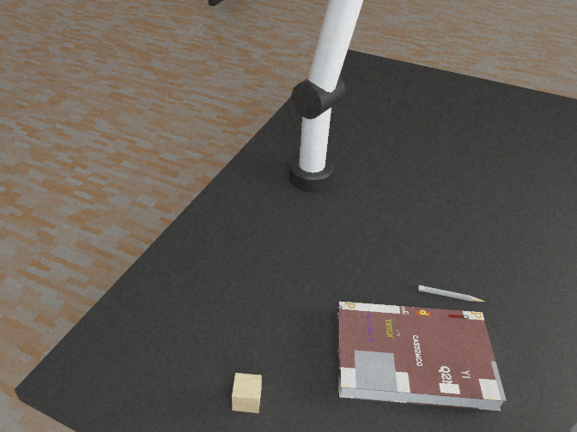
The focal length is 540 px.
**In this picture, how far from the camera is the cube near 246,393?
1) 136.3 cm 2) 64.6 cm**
2

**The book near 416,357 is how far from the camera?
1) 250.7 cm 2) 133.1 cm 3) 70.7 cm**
3

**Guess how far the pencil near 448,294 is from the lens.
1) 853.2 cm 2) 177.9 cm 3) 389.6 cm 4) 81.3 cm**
4

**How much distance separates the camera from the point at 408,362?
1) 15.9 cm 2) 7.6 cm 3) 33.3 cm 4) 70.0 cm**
4

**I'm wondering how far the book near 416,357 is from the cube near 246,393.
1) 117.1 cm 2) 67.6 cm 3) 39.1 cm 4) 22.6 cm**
4

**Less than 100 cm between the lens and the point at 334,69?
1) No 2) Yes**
2

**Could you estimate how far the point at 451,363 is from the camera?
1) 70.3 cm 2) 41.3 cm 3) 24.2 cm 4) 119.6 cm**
1

